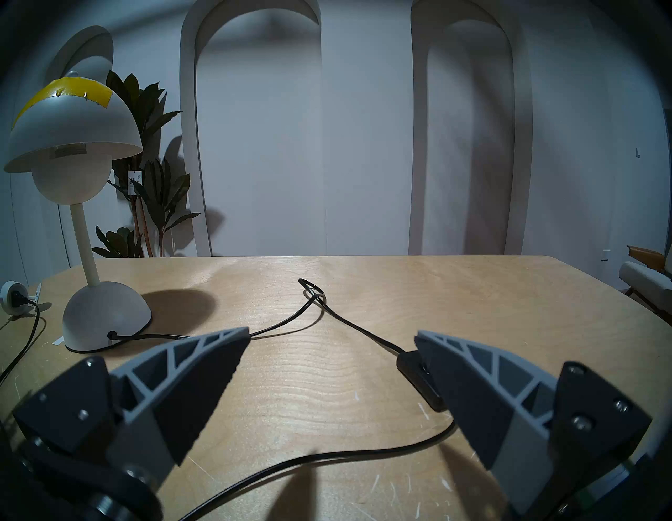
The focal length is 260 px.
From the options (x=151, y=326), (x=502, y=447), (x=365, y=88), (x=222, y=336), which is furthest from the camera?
(x=365, y=88)

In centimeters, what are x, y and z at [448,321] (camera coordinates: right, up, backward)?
(14.3, -7.8, -30.5)

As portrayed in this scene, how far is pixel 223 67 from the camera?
56.16 inches

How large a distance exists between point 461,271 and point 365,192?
1125 millimetres

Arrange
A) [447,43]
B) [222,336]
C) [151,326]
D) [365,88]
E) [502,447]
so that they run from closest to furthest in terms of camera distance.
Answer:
[502,447]
[222,336]
[151,326]
[365,88]
[447,43]

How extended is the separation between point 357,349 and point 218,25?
6.803 ft

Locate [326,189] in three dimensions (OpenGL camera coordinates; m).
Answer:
(-0.032, 0.410, -1.508)

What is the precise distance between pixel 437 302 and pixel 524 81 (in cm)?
205.4

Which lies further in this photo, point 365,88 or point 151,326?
point 365,88

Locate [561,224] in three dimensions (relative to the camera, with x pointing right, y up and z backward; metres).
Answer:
(1.665, 0.248, -1.614)

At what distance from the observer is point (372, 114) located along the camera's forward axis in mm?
1385

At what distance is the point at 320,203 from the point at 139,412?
166.1 cm

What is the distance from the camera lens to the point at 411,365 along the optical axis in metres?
0.21

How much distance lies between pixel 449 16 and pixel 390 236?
1.59m

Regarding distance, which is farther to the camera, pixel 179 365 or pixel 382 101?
pixel 382 101

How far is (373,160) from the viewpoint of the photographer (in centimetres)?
145.7

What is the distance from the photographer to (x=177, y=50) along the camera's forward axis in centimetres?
119.7

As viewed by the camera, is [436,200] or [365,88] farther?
[436,200]

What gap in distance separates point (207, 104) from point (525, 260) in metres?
1.84

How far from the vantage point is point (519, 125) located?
157.6 centimetres

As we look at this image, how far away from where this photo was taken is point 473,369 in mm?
71

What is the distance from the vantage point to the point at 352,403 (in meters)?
0.19

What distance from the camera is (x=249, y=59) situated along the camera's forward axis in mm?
1422
